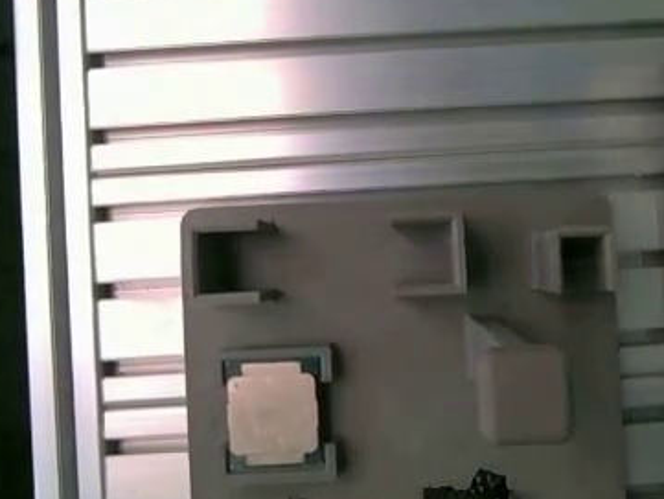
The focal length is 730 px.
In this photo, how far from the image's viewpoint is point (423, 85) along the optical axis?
37.1 centimetres

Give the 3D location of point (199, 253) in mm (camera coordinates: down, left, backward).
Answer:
(2, 60, -343)

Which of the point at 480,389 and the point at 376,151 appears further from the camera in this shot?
the point at 376,151

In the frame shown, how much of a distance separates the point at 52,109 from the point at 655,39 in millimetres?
316

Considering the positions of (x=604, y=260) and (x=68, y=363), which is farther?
(x=68, y=363)

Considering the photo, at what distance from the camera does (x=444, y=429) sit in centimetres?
36.3

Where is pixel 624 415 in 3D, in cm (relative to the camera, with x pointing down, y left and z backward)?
(8.5, -14.9, -36.0)

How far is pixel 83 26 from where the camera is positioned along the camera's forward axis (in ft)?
1.29

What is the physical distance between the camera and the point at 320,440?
14.15 inches

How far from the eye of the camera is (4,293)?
50.48 inches

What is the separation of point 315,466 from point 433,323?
3.55 inches

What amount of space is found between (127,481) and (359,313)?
147mm

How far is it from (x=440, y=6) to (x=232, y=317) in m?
0.19

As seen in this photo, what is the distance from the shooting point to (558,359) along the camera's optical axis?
0.22 m

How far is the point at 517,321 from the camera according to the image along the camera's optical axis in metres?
0.36

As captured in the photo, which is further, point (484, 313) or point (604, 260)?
point (484, 313)

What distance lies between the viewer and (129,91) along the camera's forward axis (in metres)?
0.39

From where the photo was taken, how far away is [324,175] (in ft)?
1.24

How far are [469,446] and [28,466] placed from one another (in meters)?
1.10

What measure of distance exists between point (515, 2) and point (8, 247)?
112.2cm

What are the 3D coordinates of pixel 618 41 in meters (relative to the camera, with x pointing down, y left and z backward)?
(-0.107, -0.148, -0.360)

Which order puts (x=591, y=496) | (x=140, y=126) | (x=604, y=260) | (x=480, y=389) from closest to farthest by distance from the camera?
(x=480, y=389), (x=604, y=260), (x=591, y=496), (x=140, y=126)

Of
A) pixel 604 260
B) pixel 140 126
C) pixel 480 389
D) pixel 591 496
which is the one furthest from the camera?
pixel 140 126
